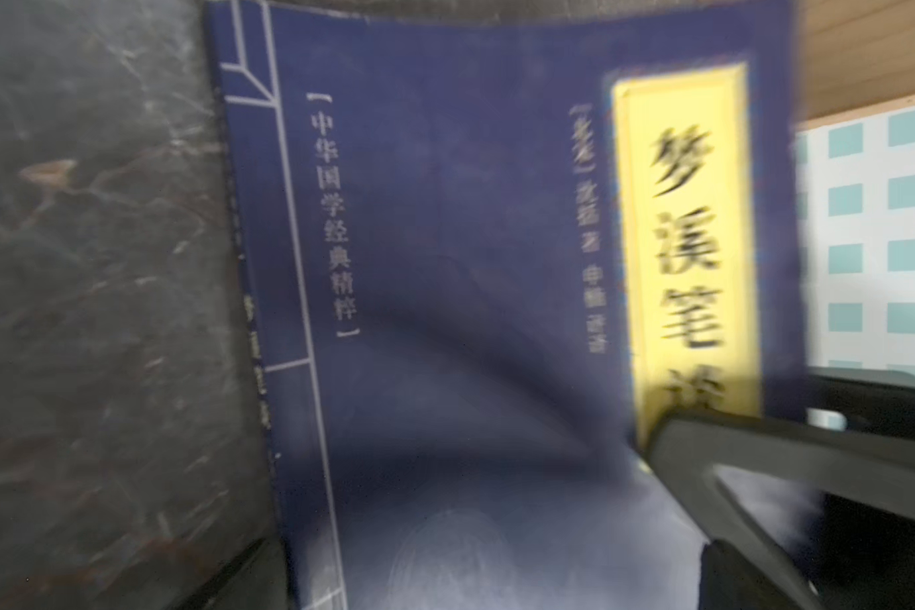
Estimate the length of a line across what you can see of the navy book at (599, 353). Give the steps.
Actual size: about 13.2 cm
Edge pixels: (254, 361), (804, 349)
Size in pixels = sqrt((804 - 254)^2 + (361 - 349)^2) = 550 px
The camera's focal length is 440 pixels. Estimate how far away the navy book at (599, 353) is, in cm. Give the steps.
Depth = focal length * actual size / size in pixels = 440 * 13.2 / 550 = 10.6 cm
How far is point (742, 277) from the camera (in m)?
0.112
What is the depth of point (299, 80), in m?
0.095
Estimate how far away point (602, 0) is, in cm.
19.5
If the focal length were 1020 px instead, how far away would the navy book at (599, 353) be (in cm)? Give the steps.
Depth = focal length * actual size / size in pixels = 1020 * 13.2 / 550 = 24.5 cm
